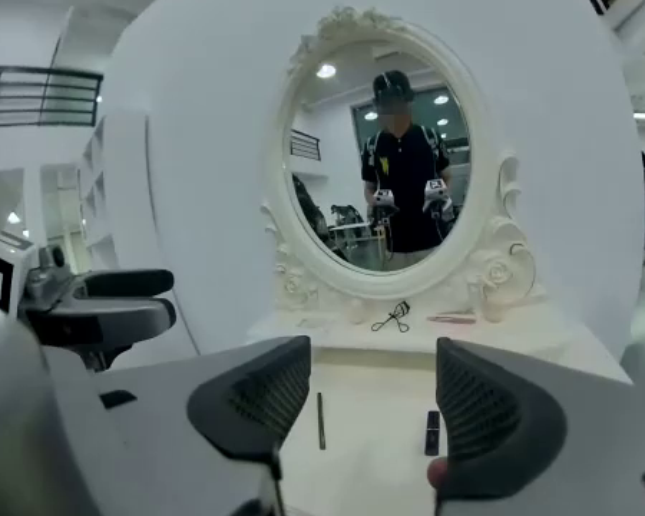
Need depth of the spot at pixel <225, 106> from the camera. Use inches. ~24.7 in.
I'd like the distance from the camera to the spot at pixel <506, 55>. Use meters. ~0.224 m.
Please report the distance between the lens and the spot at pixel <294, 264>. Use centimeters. ~62.1 cm.
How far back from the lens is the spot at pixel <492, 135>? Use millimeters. ~281 mm.
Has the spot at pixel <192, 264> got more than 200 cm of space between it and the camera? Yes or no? No.
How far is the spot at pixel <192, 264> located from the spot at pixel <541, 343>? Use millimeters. ~1263 mm.
